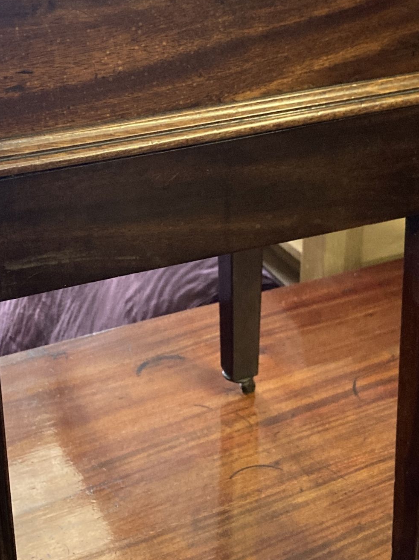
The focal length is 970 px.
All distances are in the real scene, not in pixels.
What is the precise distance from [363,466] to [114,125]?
62 centimetres

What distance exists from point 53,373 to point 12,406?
8 cm

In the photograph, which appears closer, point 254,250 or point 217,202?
point 217,202

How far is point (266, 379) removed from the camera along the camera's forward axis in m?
1.29

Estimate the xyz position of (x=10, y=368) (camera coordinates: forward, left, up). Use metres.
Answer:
(1.31, 0.27, -0.12)

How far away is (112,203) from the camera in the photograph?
666 millimetres

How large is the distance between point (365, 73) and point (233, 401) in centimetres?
62

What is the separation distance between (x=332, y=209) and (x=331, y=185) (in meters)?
0.02

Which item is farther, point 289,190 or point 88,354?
point 88,354

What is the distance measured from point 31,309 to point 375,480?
77cm

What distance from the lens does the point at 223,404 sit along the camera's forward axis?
124cm

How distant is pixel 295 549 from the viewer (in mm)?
1020

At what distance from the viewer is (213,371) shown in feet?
4.27

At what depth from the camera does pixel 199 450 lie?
1162 mm

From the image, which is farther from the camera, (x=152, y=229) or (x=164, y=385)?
(x=164, y=385)

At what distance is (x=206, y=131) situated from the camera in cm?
67

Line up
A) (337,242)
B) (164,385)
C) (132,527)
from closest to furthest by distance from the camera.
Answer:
(132,527), (164,385), (337,242)

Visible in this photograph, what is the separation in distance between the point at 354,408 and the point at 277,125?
615 millimetres

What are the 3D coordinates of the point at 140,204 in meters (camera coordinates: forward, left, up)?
(0.68, 0.05, 0.05)

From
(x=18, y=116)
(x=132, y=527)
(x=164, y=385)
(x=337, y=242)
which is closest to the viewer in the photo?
(x=18, y=116)

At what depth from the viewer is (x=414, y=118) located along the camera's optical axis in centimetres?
74

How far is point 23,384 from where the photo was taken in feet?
4.18

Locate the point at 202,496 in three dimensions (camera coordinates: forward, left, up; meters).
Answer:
(1.09, 0.01, -0.24)
